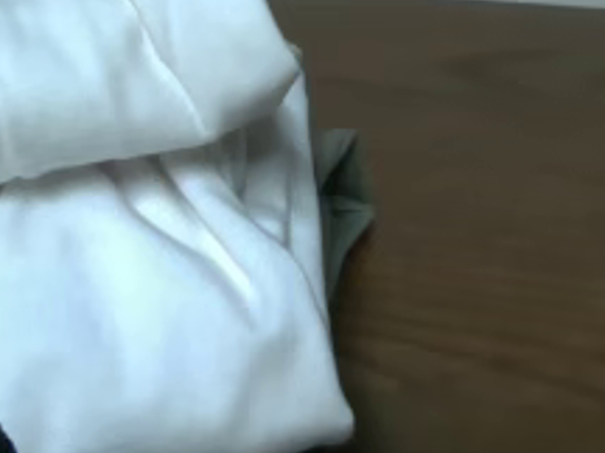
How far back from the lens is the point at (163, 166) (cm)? 21.3 centimeters.
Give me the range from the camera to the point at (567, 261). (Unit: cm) 37.5 centimeters.
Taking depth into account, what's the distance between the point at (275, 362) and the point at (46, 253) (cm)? 5.2 centimeters.
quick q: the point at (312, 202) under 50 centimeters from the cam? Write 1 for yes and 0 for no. 1
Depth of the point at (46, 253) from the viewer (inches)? 7.7 inches.
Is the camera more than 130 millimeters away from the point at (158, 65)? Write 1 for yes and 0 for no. 1
